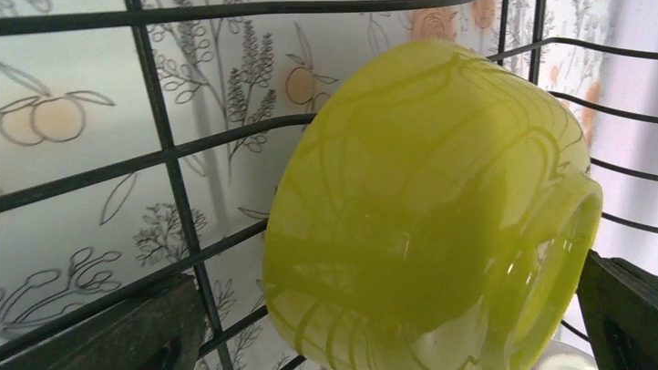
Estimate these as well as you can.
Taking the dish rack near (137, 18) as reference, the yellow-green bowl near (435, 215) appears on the right side in the photo.
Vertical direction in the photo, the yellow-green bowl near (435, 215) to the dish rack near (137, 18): up.
